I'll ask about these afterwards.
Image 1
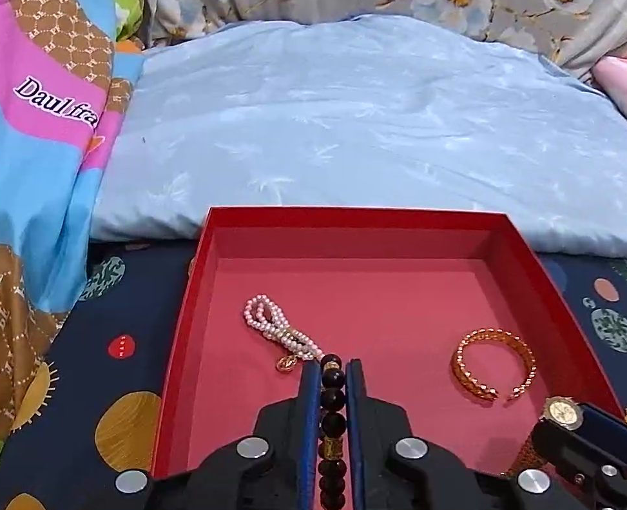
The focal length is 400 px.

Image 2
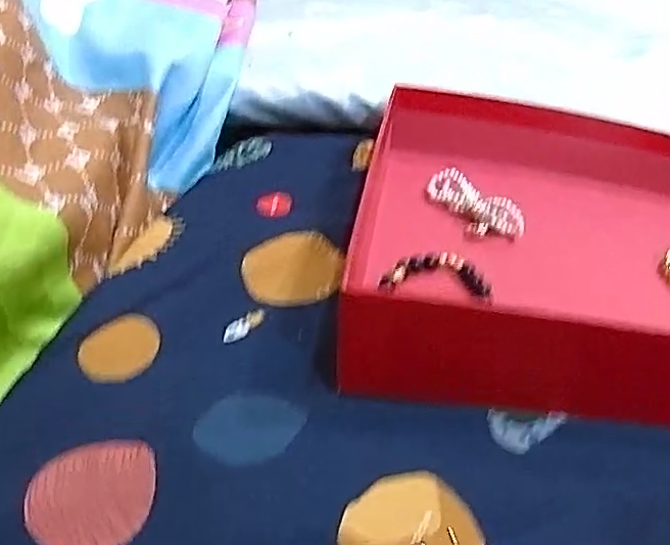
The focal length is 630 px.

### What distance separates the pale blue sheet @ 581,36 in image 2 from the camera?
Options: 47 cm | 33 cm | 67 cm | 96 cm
67 cm

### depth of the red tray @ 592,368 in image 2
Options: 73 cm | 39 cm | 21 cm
21 cm

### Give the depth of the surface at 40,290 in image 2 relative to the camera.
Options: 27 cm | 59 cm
27 cm

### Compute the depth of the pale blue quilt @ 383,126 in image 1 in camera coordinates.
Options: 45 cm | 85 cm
45 cm

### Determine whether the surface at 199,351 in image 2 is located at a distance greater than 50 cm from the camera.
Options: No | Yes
No

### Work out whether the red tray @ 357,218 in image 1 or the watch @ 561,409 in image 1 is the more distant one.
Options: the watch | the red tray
the red tray

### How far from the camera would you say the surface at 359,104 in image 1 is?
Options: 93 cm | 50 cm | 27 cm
50 cm

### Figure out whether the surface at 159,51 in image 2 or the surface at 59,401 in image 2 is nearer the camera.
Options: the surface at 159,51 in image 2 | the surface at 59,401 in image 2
the surface at 59,401 in image 2

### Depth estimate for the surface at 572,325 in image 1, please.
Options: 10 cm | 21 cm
21 cm

